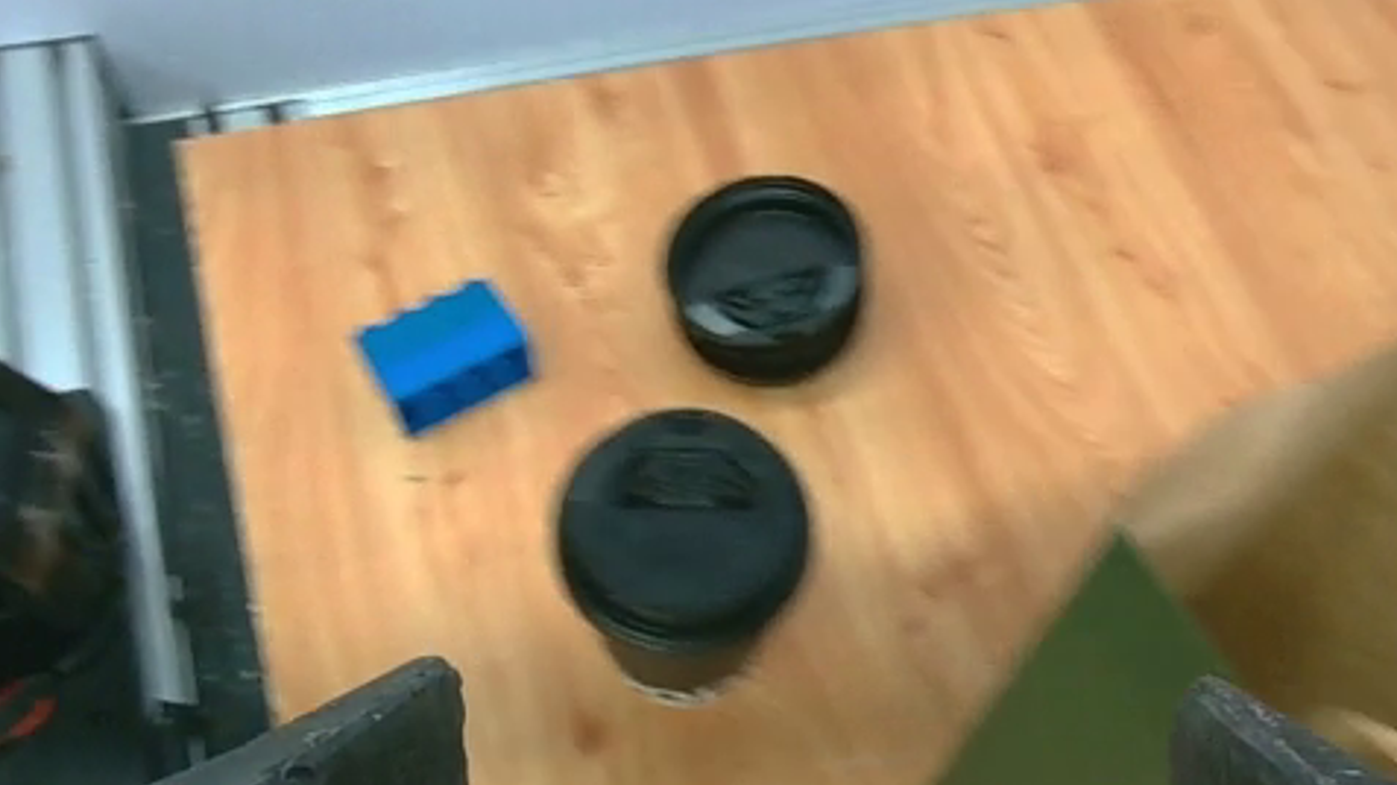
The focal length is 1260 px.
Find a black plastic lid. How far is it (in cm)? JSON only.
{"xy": [762, 262], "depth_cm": 57.2}
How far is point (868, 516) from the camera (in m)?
0.566
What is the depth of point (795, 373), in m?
0.571
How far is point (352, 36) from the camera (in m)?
0.665
